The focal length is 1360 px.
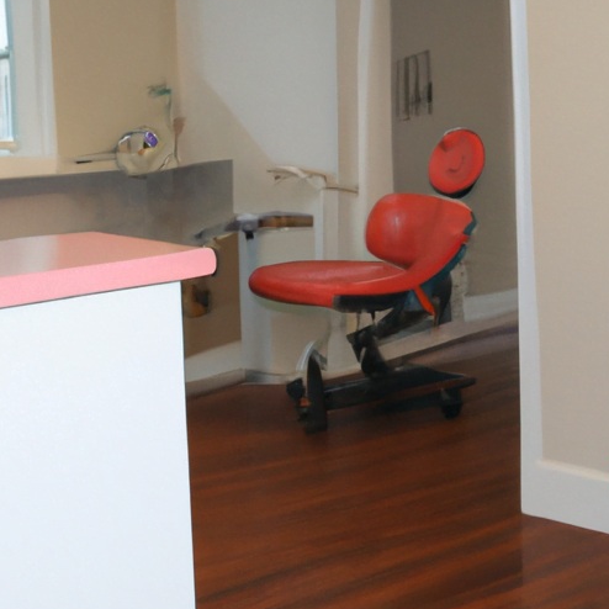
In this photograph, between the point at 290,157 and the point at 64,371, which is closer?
the point at 64,371

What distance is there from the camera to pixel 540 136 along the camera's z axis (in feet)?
13.5

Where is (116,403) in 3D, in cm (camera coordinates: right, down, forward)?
(-29, 15, 210)

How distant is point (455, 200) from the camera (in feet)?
17.3

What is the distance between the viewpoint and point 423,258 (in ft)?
17.3

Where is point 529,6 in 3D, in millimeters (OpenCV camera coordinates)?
(681, -900, 4059)

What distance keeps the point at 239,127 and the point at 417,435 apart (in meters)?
1.55

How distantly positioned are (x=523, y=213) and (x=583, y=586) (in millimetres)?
1144

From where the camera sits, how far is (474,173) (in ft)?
17.2

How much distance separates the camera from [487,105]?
564 cm

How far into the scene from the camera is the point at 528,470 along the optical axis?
430 cm

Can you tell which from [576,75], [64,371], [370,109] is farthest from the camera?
[370,109]

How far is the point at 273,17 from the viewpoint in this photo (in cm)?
559

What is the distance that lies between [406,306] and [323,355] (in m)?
0.51

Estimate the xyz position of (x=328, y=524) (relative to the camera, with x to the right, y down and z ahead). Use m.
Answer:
(0.08, 0.68, 4.27)

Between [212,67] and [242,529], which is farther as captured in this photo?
[212,67]

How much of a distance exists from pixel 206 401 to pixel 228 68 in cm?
141

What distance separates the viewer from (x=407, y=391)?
573cm

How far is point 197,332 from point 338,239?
0.80 metres

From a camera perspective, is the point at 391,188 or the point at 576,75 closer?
the point at 576,75

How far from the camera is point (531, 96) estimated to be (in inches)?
162

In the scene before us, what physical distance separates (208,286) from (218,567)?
2.14 meters

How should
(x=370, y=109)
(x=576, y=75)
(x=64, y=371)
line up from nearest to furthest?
(x=64, y=371), (x=576, y=75), (x=370, y=109)
